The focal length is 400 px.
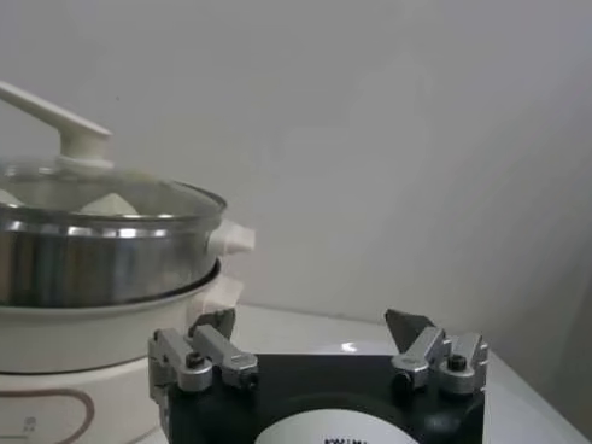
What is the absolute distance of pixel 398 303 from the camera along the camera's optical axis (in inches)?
29.82

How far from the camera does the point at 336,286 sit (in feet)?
2.444

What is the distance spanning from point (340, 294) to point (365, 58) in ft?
1.388

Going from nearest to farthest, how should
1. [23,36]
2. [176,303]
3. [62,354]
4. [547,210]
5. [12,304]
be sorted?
[12,304] → [62,354] → [176,303] → [23,36] → [547,210]

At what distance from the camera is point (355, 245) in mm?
732

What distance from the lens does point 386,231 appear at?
730mm

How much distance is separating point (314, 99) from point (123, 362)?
1.660ft

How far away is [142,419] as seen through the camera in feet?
1.181

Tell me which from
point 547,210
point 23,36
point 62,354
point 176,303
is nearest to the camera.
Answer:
point 62,354

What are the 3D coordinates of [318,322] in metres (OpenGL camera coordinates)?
(0.041, -0.182, -0.715)

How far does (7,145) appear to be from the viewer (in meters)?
0.661

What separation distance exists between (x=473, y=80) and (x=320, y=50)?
272mm

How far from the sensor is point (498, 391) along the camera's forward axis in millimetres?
579

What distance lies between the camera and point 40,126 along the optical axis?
65.8cm

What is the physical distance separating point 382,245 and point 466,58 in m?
0.355

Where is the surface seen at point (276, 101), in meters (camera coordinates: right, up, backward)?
(-0.033, 0.204, -0.673)

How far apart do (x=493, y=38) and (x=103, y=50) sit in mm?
655

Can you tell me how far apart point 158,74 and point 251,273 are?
378mm

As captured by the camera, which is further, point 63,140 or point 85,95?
point 85,95

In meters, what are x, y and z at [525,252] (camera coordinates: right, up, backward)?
(0.437, -0.059, -0.751)

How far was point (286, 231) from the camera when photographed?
72.0cm

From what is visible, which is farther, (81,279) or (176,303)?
(176,303)

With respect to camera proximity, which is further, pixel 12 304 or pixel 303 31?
pixel 303 31
